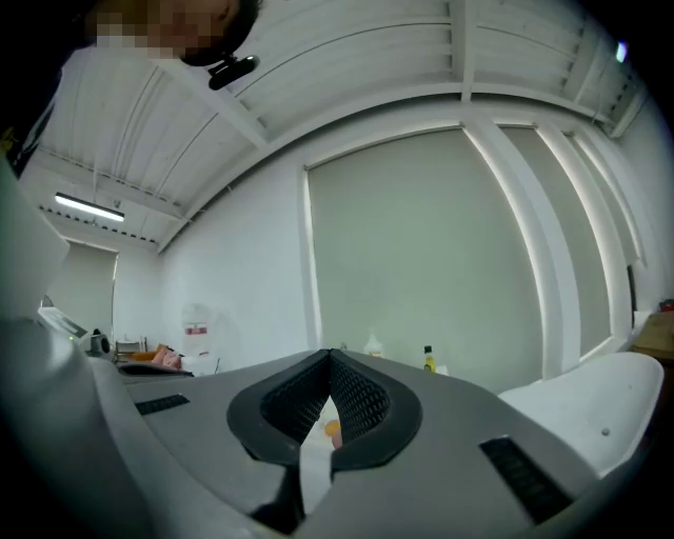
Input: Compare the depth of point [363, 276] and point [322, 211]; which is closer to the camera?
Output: point [363, 276]
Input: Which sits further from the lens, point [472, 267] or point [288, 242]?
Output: point [288, 242]
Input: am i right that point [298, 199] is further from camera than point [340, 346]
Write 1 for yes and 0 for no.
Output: 1
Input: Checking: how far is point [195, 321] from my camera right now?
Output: 107.0 centimeters
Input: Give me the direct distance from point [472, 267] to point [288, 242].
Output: 124.1 centimeters
